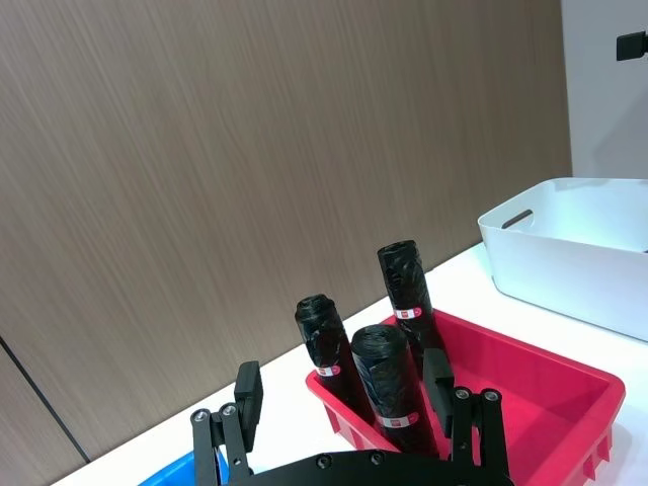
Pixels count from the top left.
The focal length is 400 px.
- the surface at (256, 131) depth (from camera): 54 centimeters
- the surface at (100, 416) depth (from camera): 51 centimeters
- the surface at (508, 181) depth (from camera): 77 centimeters
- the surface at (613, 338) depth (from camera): 44 centimeters
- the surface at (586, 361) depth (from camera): 43 centimeters
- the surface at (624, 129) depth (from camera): 72 centimeters
